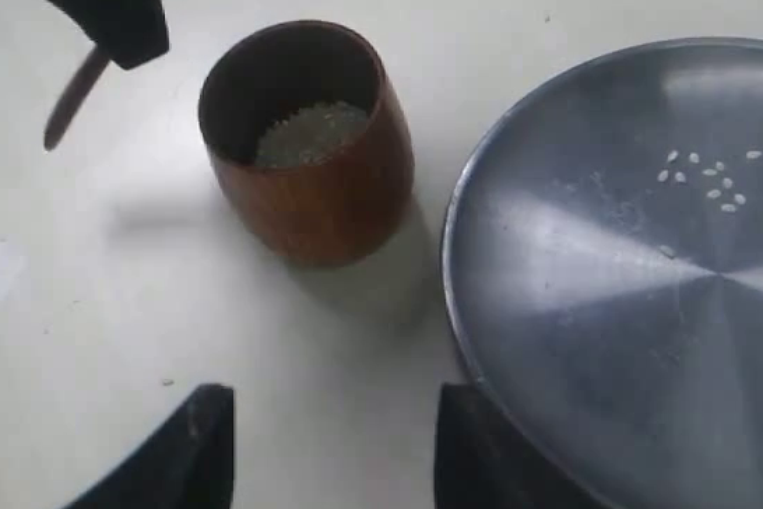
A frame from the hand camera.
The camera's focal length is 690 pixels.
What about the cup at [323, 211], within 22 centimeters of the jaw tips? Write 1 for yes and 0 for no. 1
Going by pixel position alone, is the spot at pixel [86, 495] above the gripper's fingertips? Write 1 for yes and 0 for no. 0
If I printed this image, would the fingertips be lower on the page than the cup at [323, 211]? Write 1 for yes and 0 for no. 1
